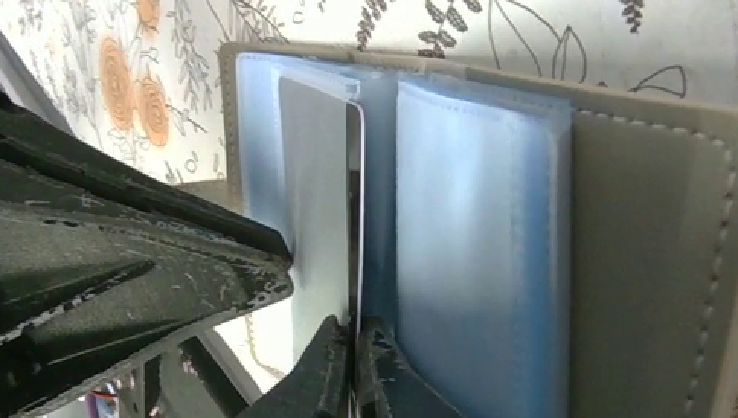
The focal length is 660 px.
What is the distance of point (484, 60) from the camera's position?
124 millimetres

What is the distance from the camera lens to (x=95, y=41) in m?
0.295

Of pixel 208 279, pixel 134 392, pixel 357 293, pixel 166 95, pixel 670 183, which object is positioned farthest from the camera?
pixel 134 392

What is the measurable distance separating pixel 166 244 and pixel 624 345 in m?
0.103

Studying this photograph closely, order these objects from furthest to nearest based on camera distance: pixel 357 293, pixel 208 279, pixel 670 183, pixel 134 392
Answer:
pixel 134 392 → pixel 208 279 → pixel 357 293 → pixel 670 183

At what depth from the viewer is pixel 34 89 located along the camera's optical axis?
413 millimetres

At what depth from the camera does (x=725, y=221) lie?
86 millimetres

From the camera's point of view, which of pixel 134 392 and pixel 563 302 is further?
pixel 134 392

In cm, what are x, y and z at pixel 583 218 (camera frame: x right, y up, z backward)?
(3.3, -0.2, -10.3)

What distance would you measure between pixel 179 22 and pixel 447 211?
148 millimetres

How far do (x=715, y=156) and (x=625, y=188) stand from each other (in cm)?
1.3

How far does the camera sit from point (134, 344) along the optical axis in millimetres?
166

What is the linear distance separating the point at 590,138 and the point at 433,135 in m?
0.027

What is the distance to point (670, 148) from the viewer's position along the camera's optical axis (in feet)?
0.295

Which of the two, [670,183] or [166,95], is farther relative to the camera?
[166,95]

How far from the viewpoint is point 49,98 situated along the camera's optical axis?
0.376 metres

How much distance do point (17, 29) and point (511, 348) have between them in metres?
0.409

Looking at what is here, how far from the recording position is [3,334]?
14.9cm

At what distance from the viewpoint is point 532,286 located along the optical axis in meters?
0.102

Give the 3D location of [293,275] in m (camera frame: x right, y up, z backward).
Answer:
(-0.020, -0.018, -0.174)

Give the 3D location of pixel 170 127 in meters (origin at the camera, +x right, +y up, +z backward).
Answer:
(-0.075, 0.030, -0.248)

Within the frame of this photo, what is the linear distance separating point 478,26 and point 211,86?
11.4cm
